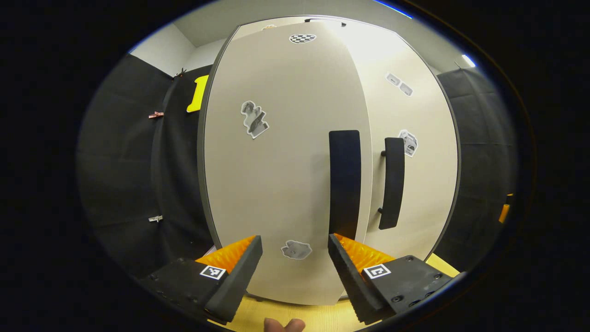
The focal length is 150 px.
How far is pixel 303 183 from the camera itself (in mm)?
178

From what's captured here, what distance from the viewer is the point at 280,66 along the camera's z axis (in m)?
0.17

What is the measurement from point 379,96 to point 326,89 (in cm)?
9.9

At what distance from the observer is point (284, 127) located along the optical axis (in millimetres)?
178

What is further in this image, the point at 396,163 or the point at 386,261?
the point at 396,163

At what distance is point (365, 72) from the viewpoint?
180mm

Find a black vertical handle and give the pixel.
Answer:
(345,184)

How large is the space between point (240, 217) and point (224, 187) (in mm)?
56

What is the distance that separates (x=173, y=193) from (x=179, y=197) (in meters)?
0.06

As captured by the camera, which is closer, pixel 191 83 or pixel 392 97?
pixel 392 97

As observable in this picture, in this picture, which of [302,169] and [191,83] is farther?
[191,83]

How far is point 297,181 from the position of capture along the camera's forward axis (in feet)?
0.59

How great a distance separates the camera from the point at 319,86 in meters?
0.16

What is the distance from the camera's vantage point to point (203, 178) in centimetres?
21.0

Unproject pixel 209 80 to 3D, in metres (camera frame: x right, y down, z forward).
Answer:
(-0.162, -0.190, 0.202)

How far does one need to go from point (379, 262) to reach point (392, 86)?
0.927ft

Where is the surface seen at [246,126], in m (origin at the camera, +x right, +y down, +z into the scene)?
(-0.066, -0.065, 0.190)

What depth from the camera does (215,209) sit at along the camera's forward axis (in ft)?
0.69
